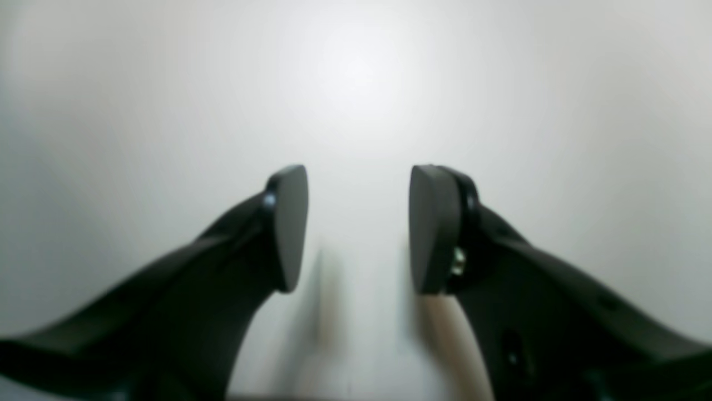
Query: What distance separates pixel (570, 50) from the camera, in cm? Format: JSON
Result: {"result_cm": 17.5}
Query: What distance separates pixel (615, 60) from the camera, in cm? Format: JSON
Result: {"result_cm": 17.2}
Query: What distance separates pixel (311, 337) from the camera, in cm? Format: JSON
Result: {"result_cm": 18.0}
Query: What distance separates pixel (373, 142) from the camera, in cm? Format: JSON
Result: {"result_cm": 18.5}
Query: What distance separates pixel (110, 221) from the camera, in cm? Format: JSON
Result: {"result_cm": 19.6}
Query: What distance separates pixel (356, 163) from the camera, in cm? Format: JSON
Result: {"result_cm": 18.5}
